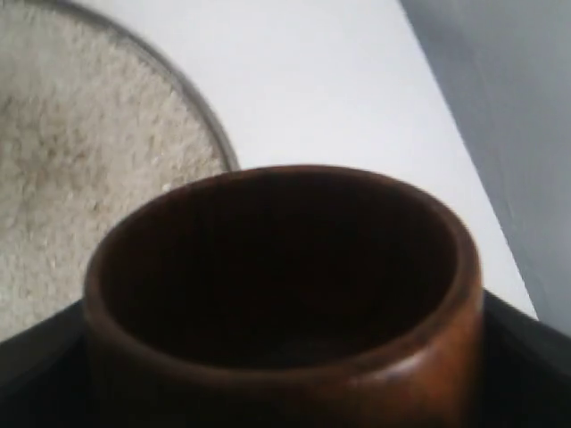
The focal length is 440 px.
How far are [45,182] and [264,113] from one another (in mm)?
151

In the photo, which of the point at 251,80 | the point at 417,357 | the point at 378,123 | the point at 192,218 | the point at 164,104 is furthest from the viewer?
the point at 378,123

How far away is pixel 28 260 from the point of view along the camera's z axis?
0.634ft

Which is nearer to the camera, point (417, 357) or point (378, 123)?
point (417, 357)

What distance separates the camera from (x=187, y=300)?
4.39 inches

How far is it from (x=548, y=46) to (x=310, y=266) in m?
0.440

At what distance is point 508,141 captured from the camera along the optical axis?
50.4 centimetres

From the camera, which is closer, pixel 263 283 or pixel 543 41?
pixel 263 283

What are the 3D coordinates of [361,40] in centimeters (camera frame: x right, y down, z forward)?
(6.4, -13.1, 37.0)

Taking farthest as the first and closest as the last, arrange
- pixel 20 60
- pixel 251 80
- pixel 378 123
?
1. pixel 378 123
2. pixel 251 80
3. pixel 20 60

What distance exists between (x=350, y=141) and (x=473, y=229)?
0.158 m

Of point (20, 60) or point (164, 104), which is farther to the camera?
point (164, 104)

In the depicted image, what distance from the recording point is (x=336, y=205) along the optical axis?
112mm

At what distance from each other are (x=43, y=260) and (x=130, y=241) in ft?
0.406

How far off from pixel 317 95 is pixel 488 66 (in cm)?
26.3

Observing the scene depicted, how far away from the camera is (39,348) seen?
0.251 feet

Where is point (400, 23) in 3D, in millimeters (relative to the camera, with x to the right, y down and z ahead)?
(104, -157, 400)

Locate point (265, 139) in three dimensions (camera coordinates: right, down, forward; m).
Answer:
(-0.014, -0.040, 0.304)

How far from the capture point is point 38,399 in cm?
7.1

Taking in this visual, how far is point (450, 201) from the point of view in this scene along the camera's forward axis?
1.309 ft

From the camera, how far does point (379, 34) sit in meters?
0.383

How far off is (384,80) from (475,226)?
16.1 centimetres

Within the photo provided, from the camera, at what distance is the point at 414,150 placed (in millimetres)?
383
